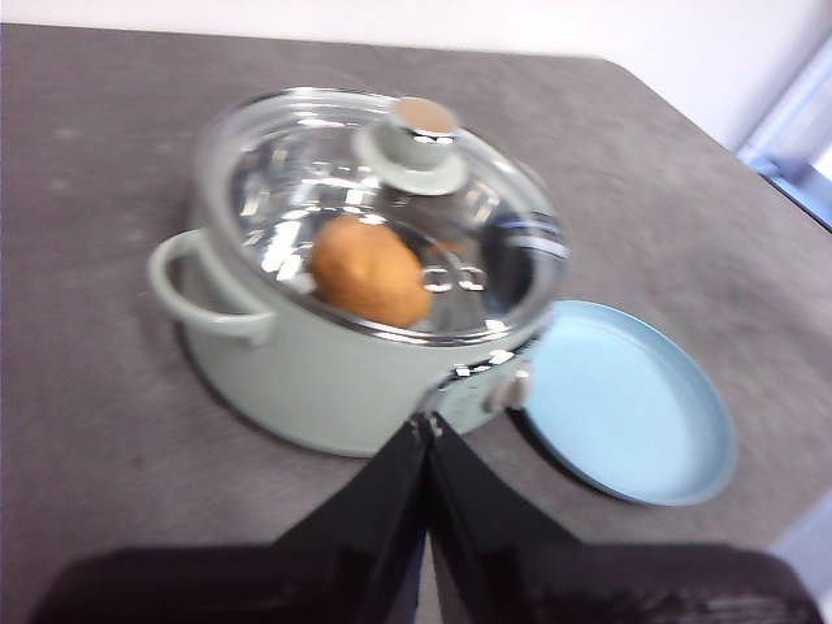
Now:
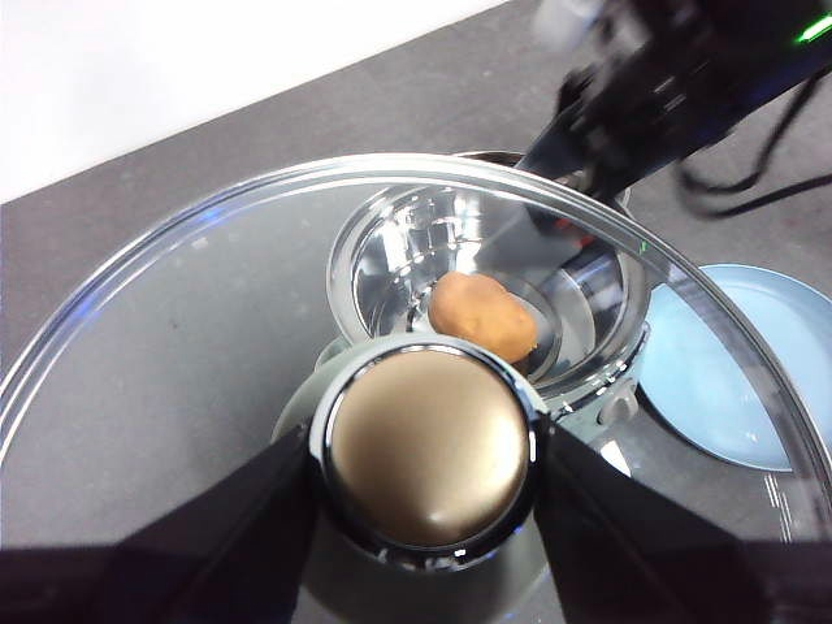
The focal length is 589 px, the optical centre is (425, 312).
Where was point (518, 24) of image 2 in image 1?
[433, 67]
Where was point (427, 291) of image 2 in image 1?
[313, 230]
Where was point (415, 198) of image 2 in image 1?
[333, 108]
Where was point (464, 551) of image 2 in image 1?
moved
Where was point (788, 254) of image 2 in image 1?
[651, 317]
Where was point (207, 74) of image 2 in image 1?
out of view
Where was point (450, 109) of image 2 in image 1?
hidden
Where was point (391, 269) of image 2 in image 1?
[280, 187]
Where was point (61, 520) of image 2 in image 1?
out of view
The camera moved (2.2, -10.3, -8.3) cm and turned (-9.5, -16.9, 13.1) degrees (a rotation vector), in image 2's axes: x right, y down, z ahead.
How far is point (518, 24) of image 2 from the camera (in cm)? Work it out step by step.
Same point in image 1: (433, 67)
Lens distortion: small
Corrected for the turn = (433, 67) rotated by (9.5, 16.9, -13.1) degrees = (543, -85)
Disparity in y = -85 - 24 = -109 px
Pixels from centre = -85 - 312 = -397 px
Depth = (focal length × move down - pixels from centre × move ahead) / disparity = (589 × (-10.3) - (-397) × (-8.3)) / (-109) = (-6066.7 - 3295.1) / (-109) = -9361.8 / (-109) = 85.9 cm
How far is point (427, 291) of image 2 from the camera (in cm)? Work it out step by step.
Same point in image 1: (313, 230)
Lens distortion: small
Corrected for the turn = (313, 230) rotated by (9.5, 16.9, -13.1) degrees = (459, 138)
Disparity in y = 138 - 291 = -153 px
Pixels from centre = 138 - 312 = -174 px
Depth = (focal length × move down - pixels from centre × move ahead) / disparity = (589 × (-10.3) - (-174) × (-8.3)) / (-153) = (-6066.7 - 1444.2) / (-153) = -7510.9 / (-153) = 49.1 cm
